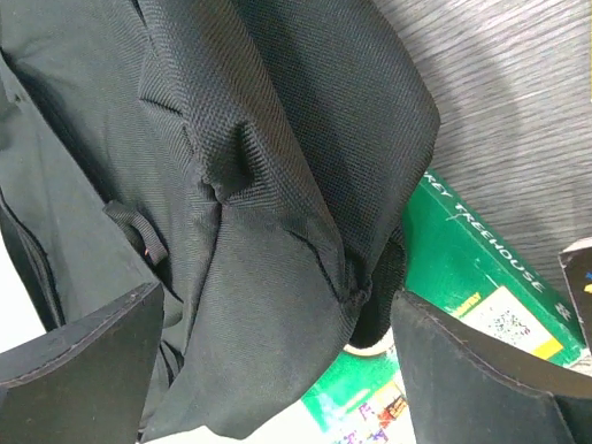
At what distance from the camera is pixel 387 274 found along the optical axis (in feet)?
0.58

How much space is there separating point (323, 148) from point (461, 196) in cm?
7.5

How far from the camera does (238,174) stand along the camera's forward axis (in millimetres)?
135

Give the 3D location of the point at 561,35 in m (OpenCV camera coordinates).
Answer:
(0.095, -0.067, 0.165)

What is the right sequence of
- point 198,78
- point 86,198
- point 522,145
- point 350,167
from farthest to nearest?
1. point 86,198
2. point 522,145
3. point 350,167
4. point 198,78

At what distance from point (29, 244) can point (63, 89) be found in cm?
18.5

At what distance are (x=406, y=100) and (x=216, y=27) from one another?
0.06 m

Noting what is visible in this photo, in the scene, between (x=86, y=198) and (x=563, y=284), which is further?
(x=86, y=198)

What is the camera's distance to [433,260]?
181mm

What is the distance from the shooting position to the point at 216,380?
222 mm

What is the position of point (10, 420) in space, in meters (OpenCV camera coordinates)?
(-0.043, 0.030, 0.065)

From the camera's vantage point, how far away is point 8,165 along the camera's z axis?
0.40 metres

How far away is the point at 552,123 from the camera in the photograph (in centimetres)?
17.0

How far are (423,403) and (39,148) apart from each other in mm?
370

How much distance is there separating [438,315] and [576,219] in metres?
0.09

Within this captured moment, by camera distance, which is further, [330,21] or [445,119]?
[445,119]

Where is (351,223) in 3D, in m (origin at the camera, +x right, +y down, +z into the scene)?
(0.019, 0.001, 0.154)

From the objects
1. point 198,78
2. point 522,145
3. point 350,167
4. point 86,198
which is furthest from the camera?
point 86,198

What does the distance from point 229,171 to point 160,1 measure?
51 millimetres

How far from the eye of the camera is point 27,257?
1.426ft

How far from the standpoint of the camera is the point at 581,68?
162 millimetres

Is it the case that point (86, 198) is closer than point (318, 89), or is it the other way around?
point (318, 89)

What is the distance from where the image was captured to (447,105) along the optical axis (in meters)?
0.20
